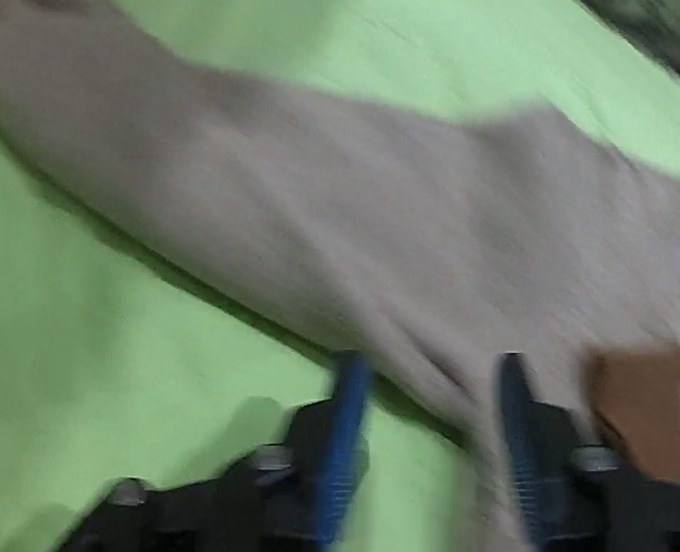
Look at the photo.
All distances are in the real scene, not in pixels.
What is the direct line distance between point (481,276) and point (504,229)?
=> Roughly 1.2 inches.
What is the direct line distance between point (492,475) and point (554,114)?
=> Roughly 8.0 inches.
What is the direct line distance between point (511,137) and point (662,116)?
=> Roughly 7.6 inches.
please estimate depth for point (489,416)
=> Its depth is about 6.5 inches.
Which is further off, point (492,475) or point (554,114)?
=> Point (554,114) is more distant.
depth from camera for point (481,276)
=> That's 7.9 inches.
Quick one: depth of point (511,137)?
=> Looks like 9.2 inches.
